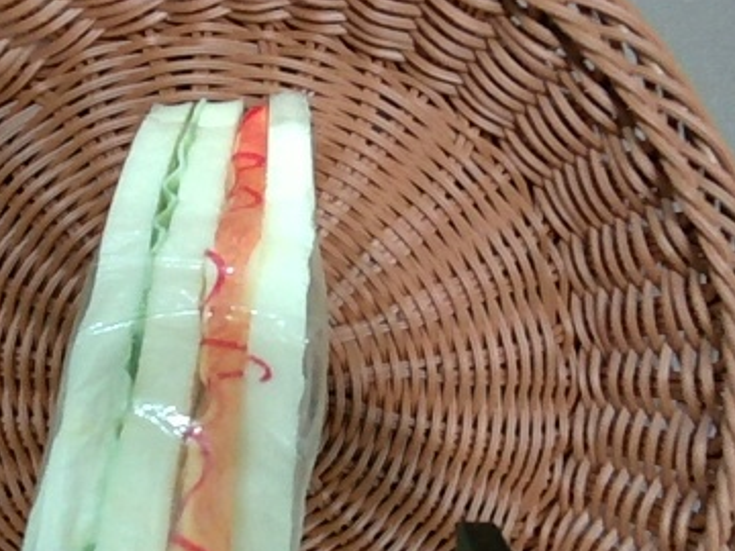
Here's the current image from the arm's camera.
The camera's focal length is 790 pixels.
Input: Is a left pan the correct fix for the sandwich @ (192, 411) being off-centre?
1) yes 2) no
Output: 1)
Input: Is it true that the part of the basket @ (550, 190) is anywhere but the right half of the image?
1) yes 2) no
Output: 2)
